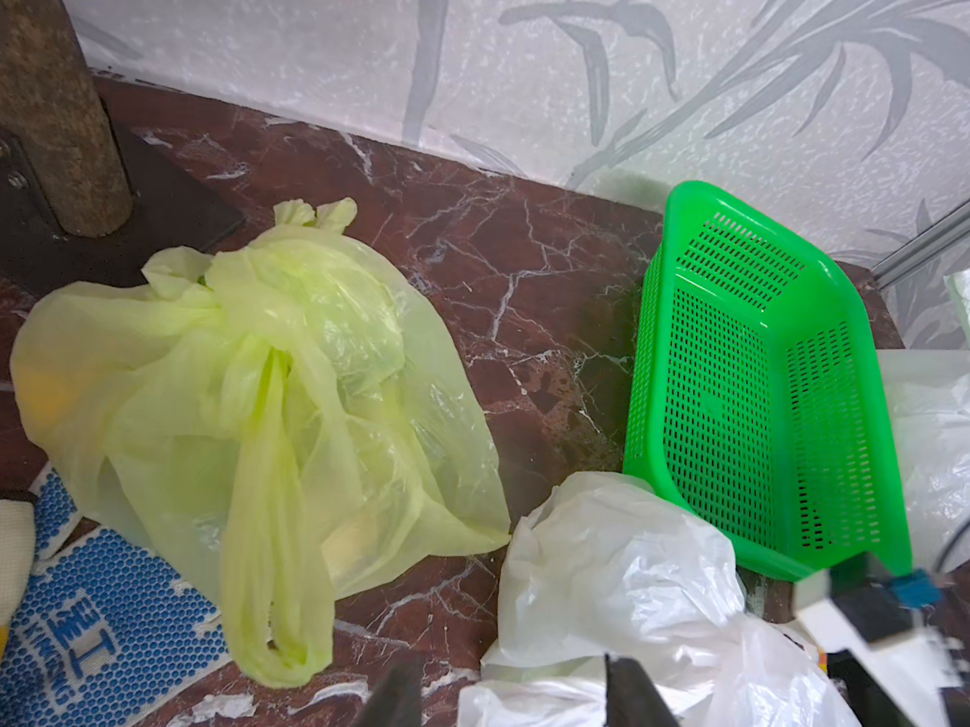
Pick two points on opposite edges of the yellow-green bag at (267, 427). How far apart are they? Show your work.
Actual size ≈ 18.8 cm
Endpoints: (151, 258), (377, 585)
Size in the image = √((377 − 151)² + (585 − 258)²) = 397 px
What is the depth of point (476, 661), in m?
0.341
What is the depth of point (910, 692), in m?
0.240
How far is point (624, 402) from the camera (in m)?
0.488
